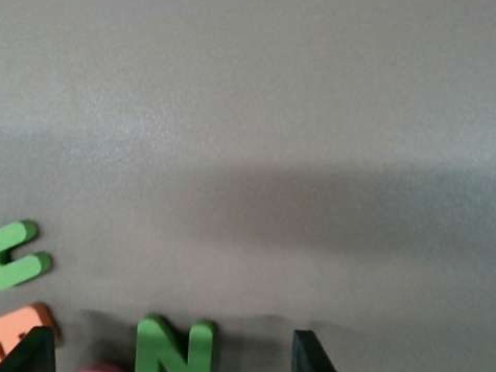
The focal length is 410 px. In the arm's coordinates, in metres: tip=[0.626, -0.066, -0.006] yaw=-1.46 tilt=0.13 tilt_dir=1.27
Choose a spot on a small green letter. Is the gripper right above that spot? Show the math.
Small green letter: at (158, 348)
Where the gripper would land: (174, 348)
Error right in the picture ≈ -0.005 m
Error up in the picture ≈ 0.004 m
Picture right, in the arm's axes = (cos(yaw), sin(yaw)) = (cos(-1.46), sin(-1.46)) = (0.111, -0.994)
Picture up, in the arm's axes = (-sin(yaw), cos(yaw)) = (0.994, 0.111)
Move = error right × picture right + error up × picture up = -0.005 × (0.111, -0.994) + 0.004 × (0.994, 0.111) = (0.003, 0.005) m
Goal = tip + move = (0.626, -0.066) + (0.003, 0.005) = (0.629, -0.061) m
Length of the move = √(0.003² + 0.005²) = 0.006 m
Lined up (within 0.02 m)? 0.006 < 0.02, so yes
